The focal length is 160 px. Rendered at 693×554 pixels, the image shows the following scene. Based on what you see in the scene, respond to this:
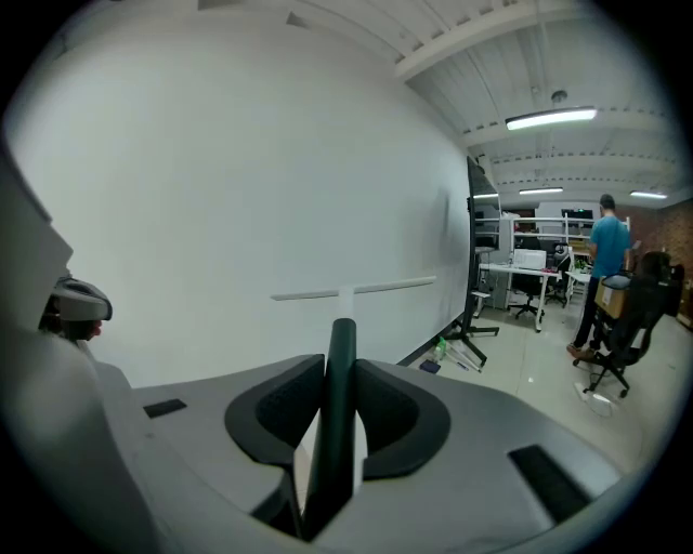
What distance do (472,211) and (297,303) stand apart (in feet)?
4.07

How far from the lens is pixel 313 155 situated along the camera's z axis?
65.7 cm

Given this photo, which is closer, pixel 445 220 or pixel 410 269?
pixel 410 269

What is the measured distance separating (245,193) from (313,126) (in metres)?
0.48

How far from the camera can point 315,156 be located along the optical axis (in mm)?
664

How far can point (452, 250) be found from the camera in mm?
1494

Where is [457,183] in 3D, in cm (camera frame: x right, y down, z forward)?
(128.9, -107.3, 152.1)

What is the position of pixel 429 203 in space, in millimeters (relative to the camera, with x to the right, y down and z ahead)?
(688, -596, 1195)

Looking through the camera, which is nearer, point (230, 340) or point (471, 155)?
point (230, 340)

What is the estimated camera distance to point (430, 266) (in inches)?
49.98

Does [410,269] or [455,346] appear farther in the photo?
[455,346]

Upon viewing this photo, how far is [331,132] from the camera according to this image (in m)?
0.69

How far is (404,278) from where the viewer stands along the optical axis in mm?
1088

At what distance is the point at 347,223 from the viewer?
0.80 m

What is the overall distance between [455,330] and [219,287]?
219.0 centimetres

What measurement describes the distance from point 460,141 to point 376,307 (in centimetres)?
263.3

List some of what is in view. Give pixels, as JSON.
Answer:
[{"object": "thin white T-shaped blade", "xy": [355, 289]}, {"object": "dark handle", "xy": [339, 417]}]

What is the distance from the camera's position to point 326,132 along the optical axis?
669mm
